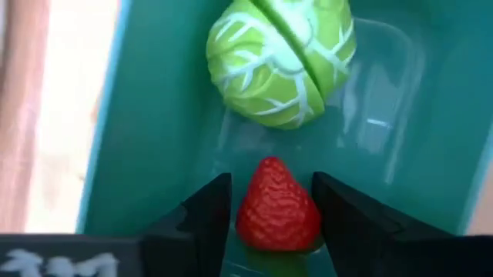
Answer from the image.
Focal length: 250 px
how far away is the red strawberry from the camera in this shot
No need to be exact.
roughly 9 cm
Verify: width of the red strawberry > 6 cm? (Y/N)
N
